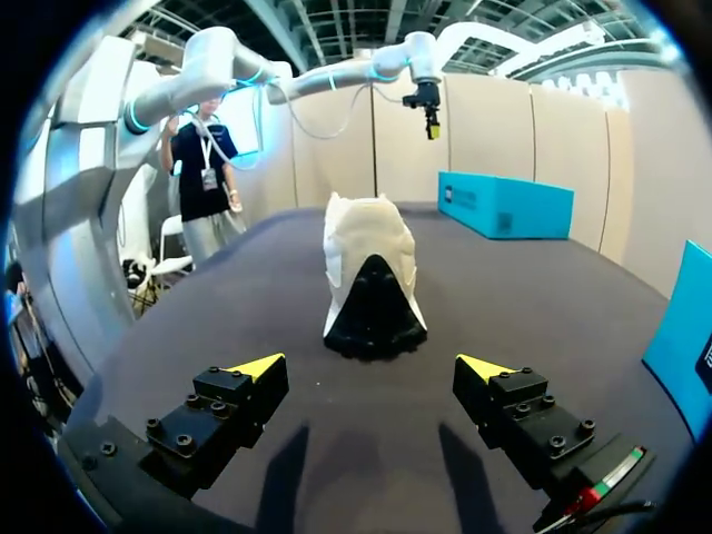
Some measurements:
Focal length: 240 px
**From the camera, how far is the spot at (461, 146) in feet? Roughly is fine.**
6

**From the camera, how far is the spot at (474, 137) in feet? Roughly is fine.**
5

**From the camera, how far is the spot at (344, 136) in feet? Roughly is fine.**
5

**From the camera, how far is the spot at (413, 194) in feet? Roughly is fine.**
6

